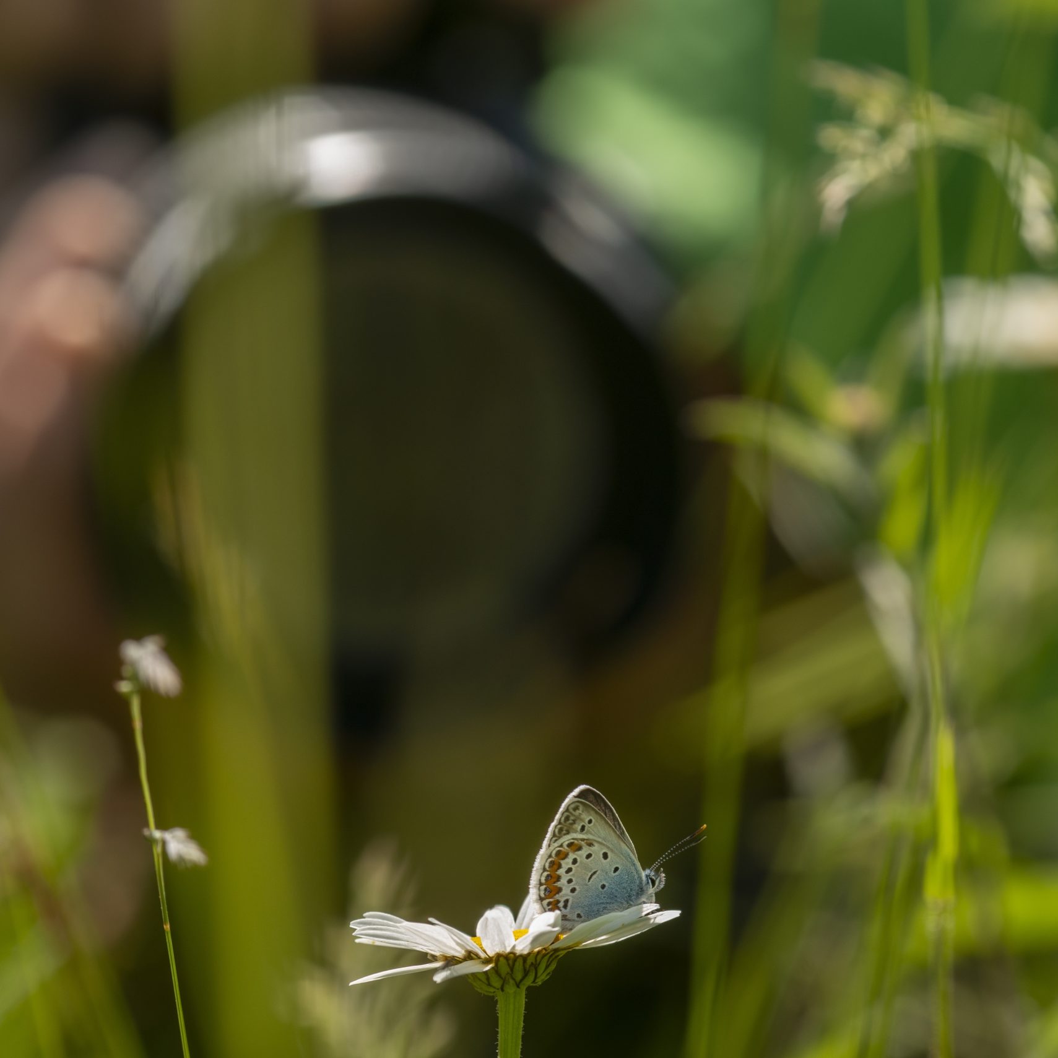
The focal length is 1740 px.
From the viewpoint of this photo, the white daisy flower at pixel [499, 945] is 20 centimetres away.
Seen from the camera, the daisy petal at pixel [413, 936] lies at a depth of 19 centimetres.
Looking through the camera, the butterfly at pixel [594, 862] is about 24 centimetres away.
